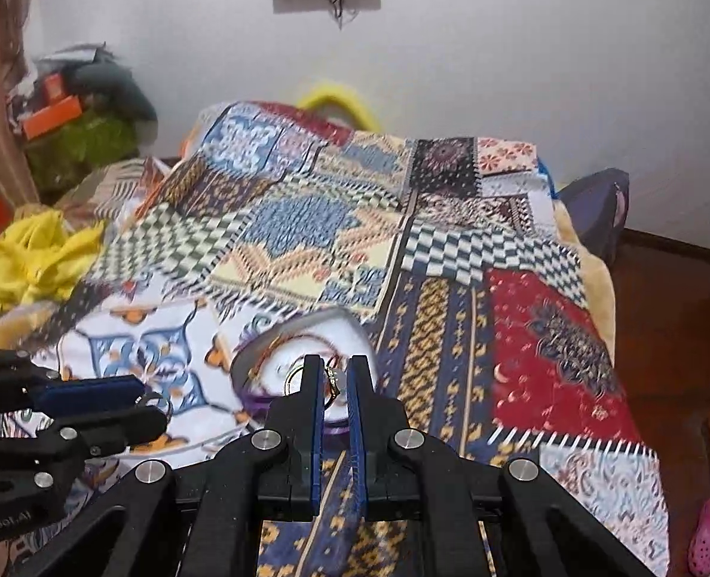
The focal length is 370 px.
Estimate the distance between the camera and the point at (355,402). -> 0.097m
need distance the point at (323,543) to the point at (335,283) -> 0.226m
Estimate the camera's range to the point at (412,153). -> 0.758m
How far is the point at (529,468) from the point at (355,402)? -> 0.049m
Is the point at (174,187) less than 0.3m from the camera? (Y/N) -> N
